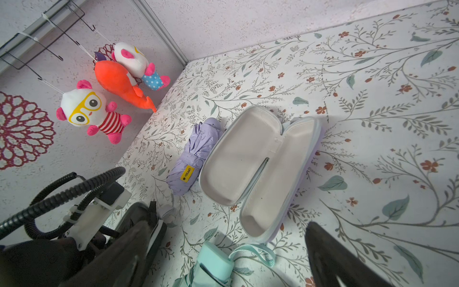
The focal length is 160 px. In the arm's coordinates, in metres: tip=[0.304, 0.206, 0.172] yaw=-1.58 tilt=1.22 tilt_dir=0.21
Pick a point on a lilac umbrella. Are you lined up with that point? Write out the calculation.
Lilac umbrella: pixel (196, 154)
Where the gripper would land if lowered vertically: (292, 260)
Gap right in the picture: about -0.146 m
Gap up in the picture: about 0.175 m
Picture right, in the arm's axes = (cos(yaw), sin(yaw)) = (cos(-1.58), sin(-1.58)) = (-0.009, -1.000)
Picture up, in the arm's axes = (-sin(yaw), cos(yaw)) = (1.000, -0.009)
Move = gap right * picture right + gap up * picture up = -0.146 * (-0.009, -1.000) + 0.175 * (1.000, -0.009) = (0.176, 0.144) m
Goal = tip + move = (0.304, 0.206) + (0.176, 0.144) = (0.480, 0.350) m
Length of the move = sqrt(0.176^2 + 0.144^2) = 0.227 m
Lined up (within 0.02 m)? 0.227 >= 0.02, so no
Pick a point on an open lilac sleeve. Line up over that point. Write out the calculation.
Open lilac sleeve: pixel (248, 162)
Where the gripper would land if lowered vertically: (292, 260)
Gap right in the picture: about -0.042 m
Gap up in the picture: about 0.142 m
Picture right, in the arm's axes = (cos(yaw), sin(yaw)) = (cos(-1.58), sin(-1.58)) = (-0.009, -1.000)
Picture up, in the arm's axes = (-sin(yaw), cos(yaw)) = (1.000, -0.009)
Move = gap right * picture right + gap up * picture up = -0.042 * (-0.009, -1.000) + 0.142 * (1.000, -0.009) = (0.142, 0.041) m
Goal = tip + move = (0.304, 0.206) + (0.142, 0.041) = (0.446, 0.247) m
Length of the move = sqrt(0.142^2 + 0.041^2) = 0.148 m
Lined up before moving (within 0.02 m)? 0.148 >= 0.02, so no
